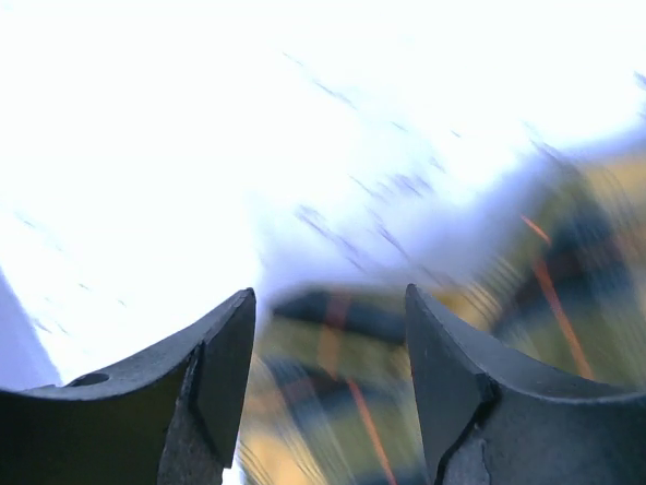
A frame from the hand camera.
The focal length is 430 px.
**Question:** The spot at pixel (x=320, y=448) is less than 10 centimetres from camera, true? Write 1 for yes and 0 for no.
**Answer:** 0

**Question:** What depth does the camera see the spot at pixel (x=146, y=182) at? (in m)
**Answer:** 0.262 metres

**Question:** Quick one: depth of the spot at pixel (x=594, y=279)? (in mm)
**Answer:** 241 millimetres

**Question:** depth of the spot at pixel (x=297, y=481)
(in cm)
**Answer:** 26.4 centimetres

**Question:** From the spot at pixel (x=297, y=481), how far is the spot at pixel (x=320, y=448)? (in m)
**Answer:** 0.027 metres

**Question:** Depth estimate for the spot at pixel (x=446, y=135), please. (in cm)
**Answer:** 24.2 centimetres

